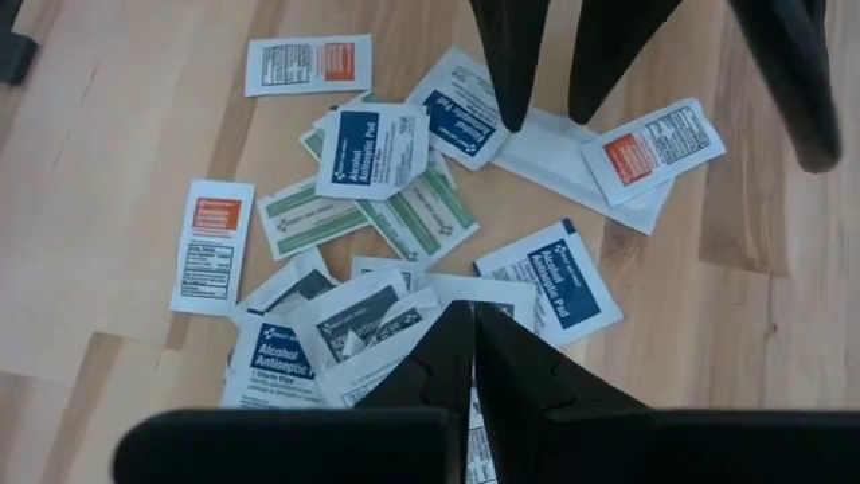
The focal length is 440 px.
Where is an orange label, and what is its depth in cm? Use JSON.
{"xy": [217, 210], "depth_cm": 20.7}
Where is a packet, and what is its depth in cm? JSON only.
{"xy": [210, 256], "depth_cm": 20.2}
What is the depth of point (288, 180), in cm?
20.9
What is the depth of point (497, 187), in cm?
20.5
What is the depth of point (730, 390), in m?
0.185
